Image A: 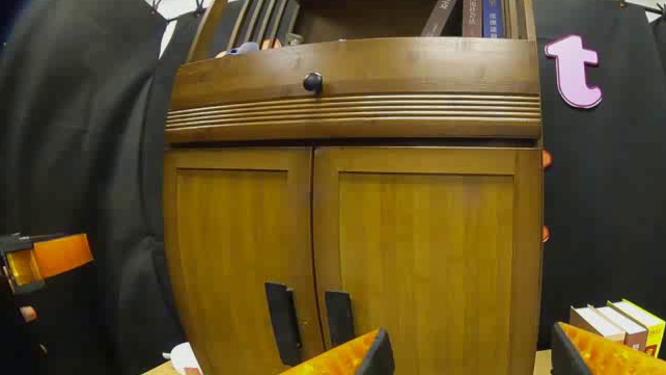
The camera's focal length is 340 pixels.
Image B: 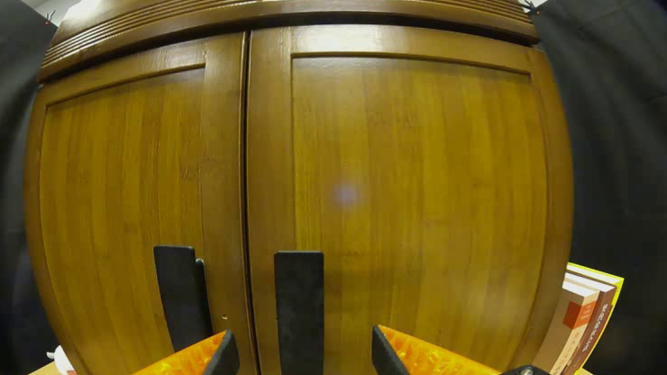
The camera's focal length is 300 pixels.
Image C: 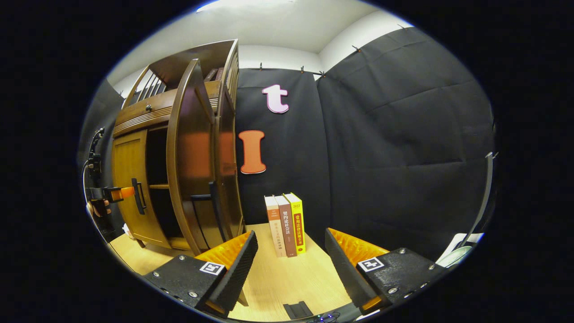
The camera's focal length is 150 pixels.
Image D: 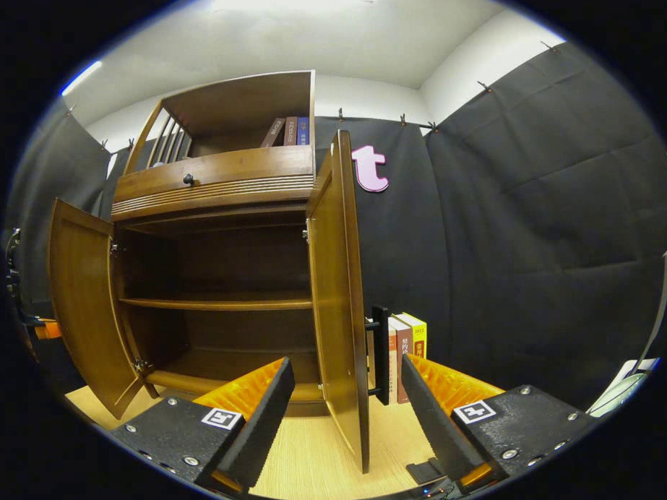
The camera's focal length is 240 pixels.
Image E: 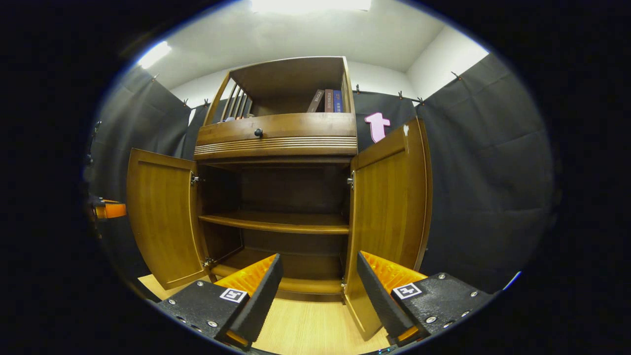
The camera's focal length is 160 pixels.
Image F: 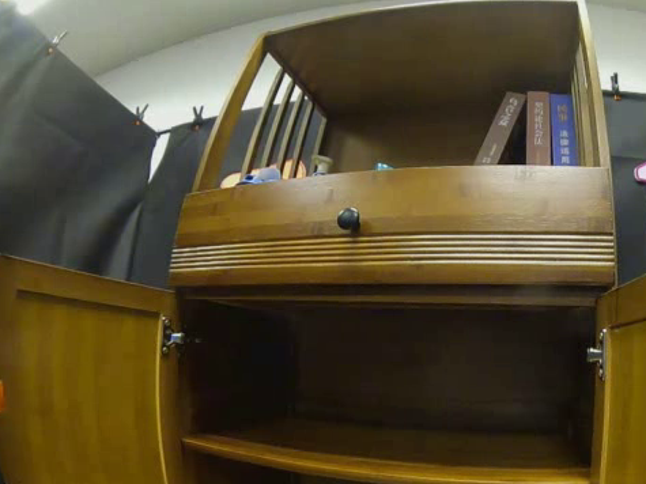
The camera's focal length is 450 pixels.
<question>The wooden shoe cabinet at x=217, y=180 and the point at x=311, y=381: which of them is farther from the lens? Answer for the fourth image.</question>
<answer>point at x=311, y=381</answer>
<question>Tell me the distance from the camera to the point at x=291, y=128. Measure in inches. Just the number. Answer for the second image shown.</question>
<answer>8.0</answer>
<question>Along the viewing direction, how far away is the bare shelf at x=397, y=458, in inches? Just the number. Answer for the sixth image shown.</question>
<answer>18.7</answer>
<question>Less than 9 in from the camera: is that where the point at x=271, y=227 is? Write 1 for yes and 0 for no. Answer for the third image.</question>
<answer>0</answer>
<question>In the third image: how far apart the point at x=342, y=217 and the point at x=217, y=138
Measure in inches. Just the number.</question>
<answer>40.8</answer>
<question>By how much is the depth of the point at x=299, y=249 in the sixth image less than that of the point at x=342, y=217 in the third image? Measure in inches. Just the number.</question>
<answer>18.6</answer>
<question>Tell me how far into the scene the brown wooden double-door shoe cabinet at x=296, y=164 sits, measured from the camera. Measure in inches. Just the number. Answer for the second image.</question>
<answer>8.0</answer>
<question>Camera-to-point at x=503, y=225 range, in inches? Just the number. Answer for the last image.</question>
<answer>16.9</answer>
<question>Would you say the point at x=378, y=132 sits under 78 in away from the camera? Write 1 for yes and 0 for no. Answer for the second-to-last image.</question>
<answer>1</answer>
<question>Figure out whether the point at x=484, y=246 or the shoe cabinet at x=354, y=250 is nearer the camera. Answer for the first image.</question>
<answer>point at x=484, y=246</answer>
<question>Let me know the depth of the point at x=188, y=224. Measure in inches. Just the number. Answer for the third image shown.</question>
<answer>4.5</answer>
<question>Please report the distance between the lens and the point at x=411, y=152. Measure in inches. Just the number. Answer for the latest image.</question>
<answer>37.8</answer>
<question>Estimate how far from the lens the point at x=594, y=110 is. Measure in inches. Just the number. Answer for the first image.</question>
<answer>30.5</answer>
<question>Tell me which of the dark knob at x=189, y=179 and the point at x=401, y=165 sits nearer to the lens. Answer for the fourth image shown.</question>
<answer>dark knob at x=189, y=179</answer>
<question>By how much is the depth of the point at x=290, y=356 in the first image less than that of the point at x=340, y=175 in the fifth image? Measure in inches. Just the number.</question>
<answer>16.0</answer>
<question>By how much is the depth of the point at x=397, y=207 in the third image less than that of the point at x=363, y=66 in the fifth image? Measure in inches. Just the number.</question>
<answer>48.6</answer>
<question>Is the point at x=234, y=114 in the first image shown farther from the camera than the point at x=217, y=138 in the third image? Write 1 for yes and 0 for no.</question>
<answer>1</answer>
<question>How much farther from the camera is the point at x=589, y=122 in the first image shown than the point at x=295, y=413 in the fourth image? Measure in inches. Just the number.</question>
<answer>11.1</answer>
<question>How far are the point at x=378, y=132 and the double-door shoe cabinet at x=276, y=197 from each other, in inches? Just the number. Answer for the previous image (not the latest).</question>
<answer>33.9</answer>
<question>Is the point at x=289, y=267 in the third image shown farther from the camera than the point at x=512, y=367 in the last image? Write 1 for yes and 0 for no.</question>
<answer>0</answer>
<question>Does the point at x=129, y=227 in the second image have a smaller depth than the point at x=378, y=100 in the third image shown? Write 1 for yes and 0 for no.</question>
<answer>1</answer>
